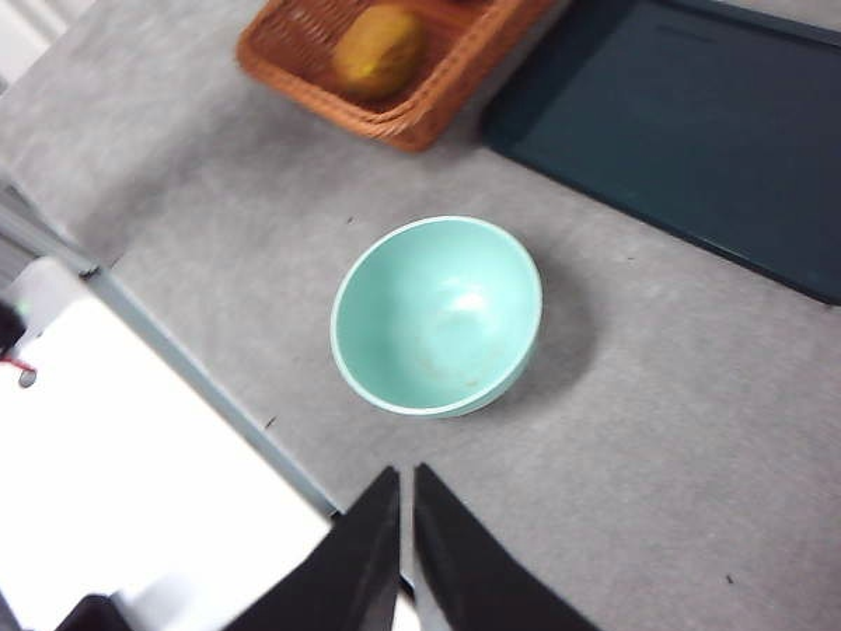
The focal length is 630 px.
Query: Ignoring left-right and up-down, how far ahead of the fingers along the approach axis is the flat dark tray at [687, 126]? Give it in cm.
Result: 31.2 centimetres.
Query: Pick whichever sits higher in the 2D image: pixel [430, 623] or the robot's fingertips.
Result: The robot's fingertips.
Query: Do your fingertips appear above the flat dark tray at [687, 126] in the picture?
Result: No.
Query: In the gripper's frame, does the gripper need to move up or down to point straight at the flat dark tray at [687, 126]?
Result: Up.
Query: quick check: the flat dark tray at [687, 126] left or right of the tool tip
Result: Right.
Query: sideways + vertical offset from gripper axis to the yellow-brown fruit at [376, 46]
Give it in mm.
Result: Left by 19 millimetres / up by 100 millimetres.
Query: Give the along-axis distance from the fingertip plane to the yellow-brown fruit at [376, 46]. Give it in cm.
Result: 38.9 centimetres.
